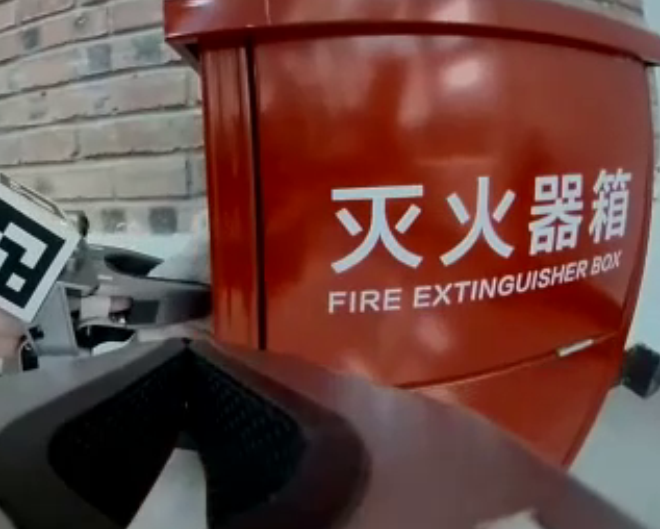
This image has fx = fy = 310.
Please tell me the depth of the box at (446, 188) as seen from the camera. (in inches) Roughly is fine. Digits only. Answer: 7
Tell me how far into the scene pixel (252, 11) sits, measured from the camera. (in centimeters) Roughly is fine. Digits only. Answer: 11
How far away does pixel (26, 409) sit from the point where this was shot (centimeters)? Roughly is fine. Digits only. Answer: 5
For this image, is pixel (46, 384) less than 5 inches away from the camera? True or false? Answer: true
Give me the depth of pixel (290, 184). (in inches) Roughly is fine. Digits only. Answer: 6
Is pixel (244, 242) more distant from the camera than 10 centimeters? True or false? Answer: true
